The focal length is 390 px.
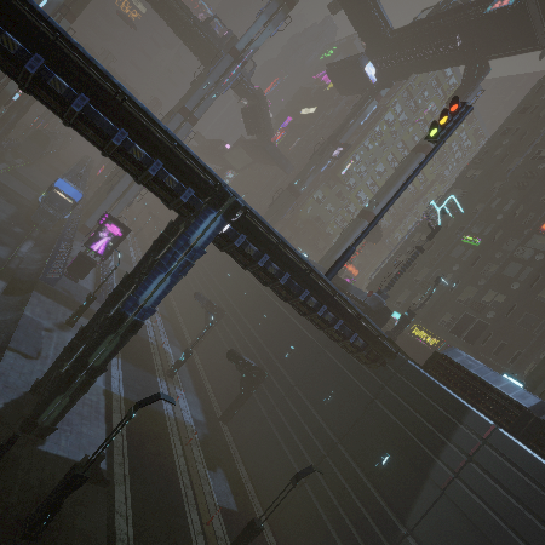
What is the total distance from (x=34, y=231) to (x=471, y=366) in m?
38.6

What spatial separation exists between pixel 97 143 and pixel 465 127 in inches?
3176

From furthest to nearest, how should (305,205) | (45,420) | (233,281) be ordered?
(305,205) → (233,281) → (45,420)

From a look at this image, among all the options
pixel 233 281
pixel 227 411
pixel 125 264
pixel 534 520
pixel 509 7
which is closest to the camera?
pixel 534 520

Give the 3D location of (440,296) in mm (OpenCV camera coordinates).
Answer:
(15335, 2201, 33746)

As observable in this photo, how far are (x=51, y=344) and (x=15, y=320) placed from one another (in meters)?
2.42

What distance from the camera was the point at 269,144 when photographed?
65209mm

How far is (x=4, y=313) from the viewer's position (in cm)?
2364

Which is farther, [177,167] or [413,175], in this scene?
[413,175]

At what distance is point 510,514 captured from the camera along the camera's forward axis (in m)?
12.8

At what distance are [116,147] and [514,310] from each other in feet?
96.8

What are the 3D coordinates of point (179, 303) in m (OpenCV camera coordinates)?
(-11.41, 4.14, 50.30)

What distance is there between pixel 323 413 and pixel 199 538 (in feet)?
31.0

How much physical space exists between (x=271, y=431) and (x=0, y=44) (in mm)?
21929

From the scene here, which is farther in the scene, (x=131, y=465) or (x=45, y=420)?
(x=131, y=465)

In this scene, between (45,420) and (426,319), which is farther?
(426,319)

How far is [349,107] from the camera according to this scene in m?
77.2

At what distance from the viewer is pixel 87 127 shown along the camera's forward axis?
13501 mm

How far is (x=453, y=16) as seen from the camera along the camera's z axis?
38941mm

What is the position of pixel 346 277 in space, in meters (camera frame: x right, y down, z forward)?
(10.85, 0.94, 54.60)

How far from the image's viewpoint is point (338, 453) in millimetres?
19794

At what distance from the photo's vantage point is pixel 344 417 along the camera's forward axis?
69.7ft

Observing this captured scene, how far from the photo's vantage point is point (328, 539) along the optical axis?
56.6 ft
